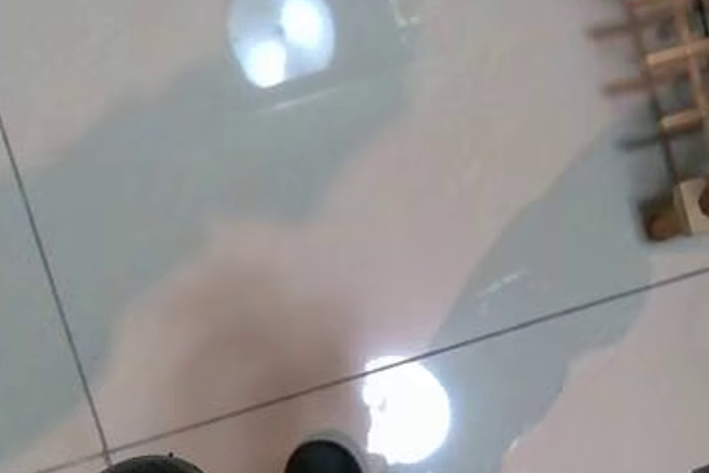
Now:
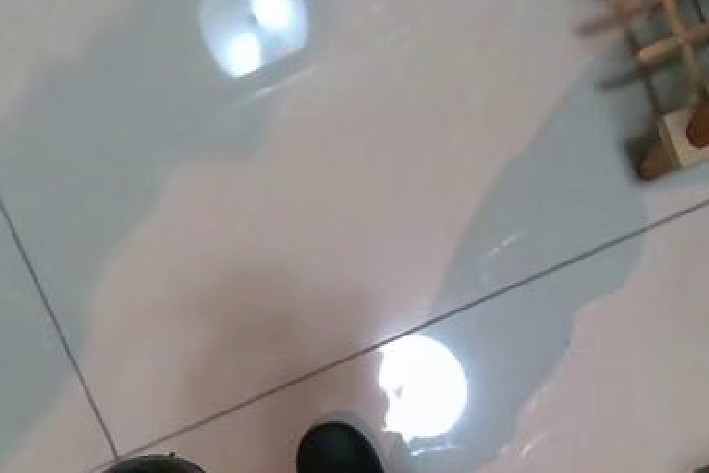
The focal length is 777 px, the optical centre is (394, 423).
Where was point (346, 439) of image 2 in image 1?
[337, 458]
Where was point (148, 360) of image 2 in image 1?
[147, 358]
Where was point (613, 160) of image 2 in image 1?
[625, 217]
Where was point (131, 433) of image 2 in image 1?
[123, 429]
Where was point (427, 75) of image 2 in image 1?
[454, 114]
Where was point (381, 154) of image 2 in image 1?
[400, 184]
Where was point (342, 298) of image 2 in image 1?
[347, 320]
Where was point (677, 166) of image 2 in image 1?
[687, 231]
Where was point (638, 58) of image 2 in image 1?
[661, 124]
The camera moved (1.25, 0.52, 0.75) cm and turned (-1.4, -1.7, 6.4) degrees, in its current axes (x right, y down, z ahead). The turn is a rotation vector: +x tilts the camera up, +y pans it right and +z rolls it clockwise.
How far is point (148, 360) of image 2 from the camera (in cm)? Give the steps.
In image 1: (147, 358)
Lens distortion: small
Without the rotation = (147, 358) rotated by (1.4, 1.7, -6.4) degrees = (165, 366)
Parallax in x = 165 - 148 = 17 px
Pixels from centre = 165 - 394 = -229 px
Depth = (focal length * move right - pixels from centre * move ahead) / parallax = (777 * 1.25 - (-229) * 0.75) / 17 = (971.25 - (-171.75)) / 17 = 1143 / 17 = 67.2 cm
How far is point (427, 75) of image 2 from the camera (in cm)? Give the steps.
In image 1: (454, 114)
Lens distortion: small
Without the rotation = (454, 114) rotated by (1.4, 1.7, -6.4) degrees = (442, 85)
Parallax in x = 442 - 427 = 15 px
Pixels from centre = 442 - 394 = 48 px
Depth = (focal length * move right - pixels from centre * move ahead) / parallax = (777 * 1.25 - 48 * 0.75) / 15 = (971.25 - 36) / 15 = 935.25 / 15 = 62.4 cm
